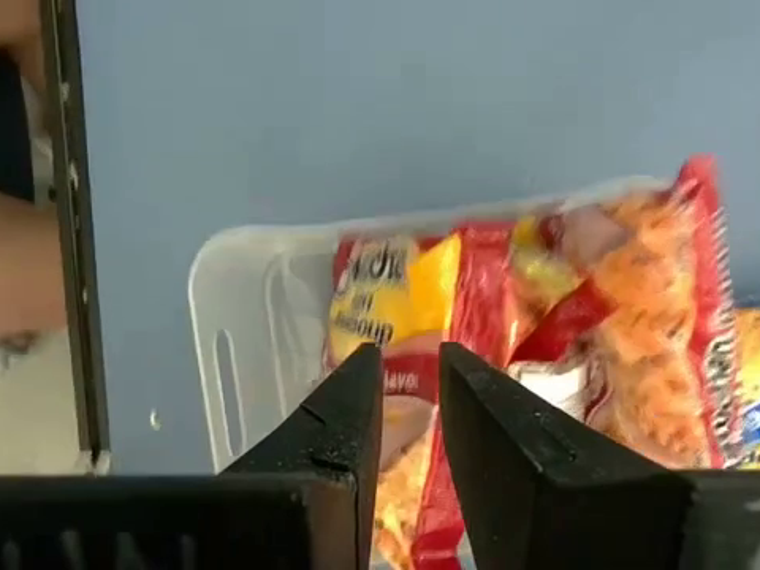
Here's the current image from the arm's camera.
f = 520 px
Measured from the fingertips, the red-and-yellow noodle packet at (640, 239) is 0.113 meters away.
